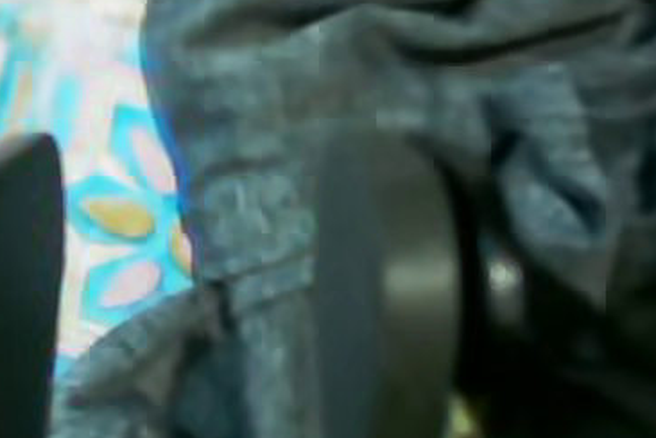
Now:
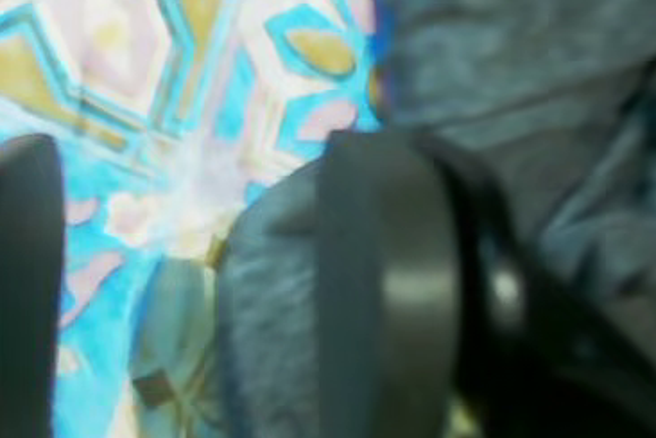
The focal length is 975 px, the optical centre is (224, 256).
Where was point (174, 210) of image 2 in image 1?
out of view
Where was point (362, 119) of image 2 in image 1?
[169, 279]
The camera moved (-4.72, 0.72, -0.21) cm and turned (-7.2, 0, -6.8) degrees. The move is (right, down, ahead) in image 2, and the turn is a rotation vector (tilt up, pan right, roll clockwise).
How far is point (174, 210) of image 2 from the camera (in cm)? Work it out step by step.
In image 1: out of view, so can't triangulate
Depth by eye ≈ 22.8 cm
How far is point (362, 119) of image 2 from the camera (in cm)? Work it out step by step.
In image 1: (169, 279)
Lens distortion: small
With the camera's turn undone = (169, 279) rotated by (7.2, 0, 6.8) degrees = (174, 150)
Disparity in x = 174 − 362 = -188 px
Pixels from centre = 174 − 224 = -50 px
Depth = (focal length × move right − pixels from centre × move ahead) / disparity = (975 × (-4.72) − (-50) × (-0.21)) / (-188) = (-4602 − 10.5) / (-188) = -4612.5 / (-188) = 24.5 cm
